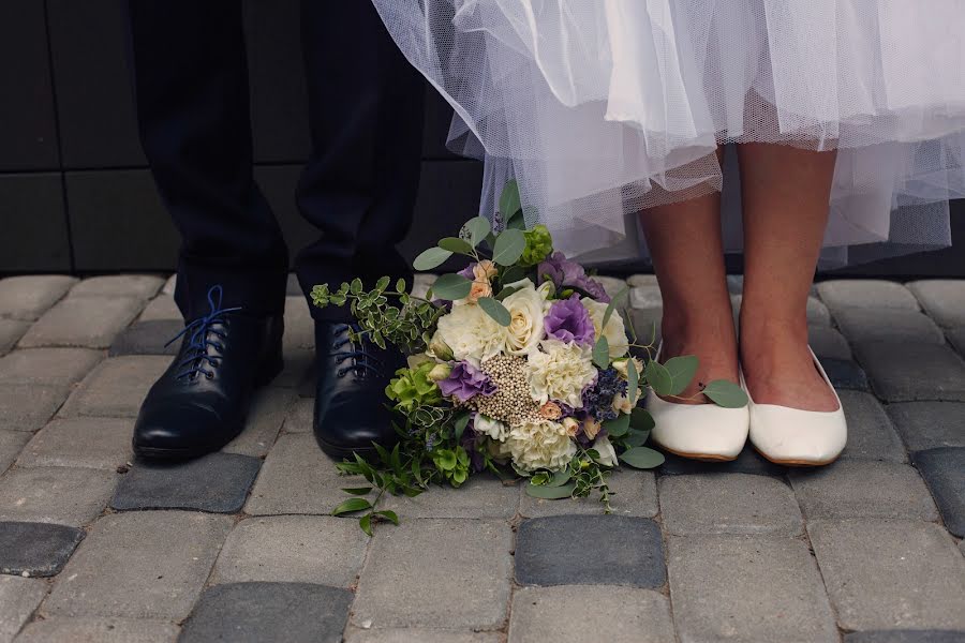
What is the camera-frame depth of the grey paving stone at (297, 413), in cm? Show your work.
Opposite edges: (299, 398), (299, 433)
True size across the line of sight ≈ 5.4 cm
Apparent size = 433 - 398 = 35 px
Focal length ≈ 1000 px
Depth = focal length × true size / apparent size = 1000 × 5.4 / 35 = 154.3 cm
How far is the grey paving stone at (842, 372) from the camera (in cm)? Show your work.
Opposite edges: (821, 360), (869, 390)
True size across the line of sight ≈ 9.4 cm
Apparent size = √((869 - 821)² + (390 - 360)²) = 57 px
Depth = focal length × true size / apparent size = 1000 × 9.4 / 57 = 164.9 cm
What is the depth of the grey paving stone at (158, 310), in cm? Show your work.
Opposite edges: (139, 318), (183, 318)
True size across the line of sight ≈ 8.9 cm
Apparent size = 183 - 139 = 44 px
Depth = focal length × true size / apparent size = 1000 × 8.9 / 44 = 202.3 cm
